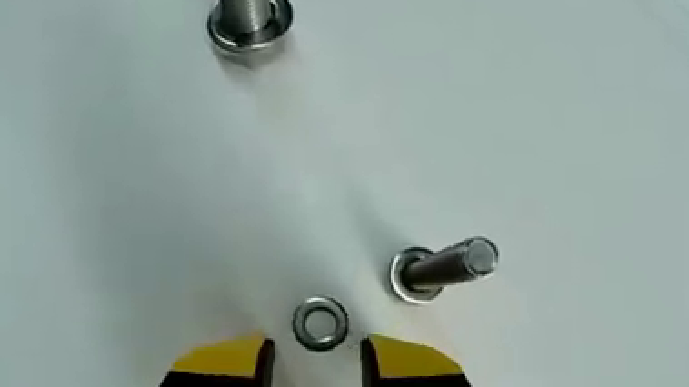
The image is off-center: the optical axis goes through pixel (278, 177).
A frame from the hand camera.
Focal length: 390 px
If the camera's axes are x right, y down, z forward, what are the coordinates of the small steel washer relative to the camera, in cm?

(0.7, 5.3, 12.5)

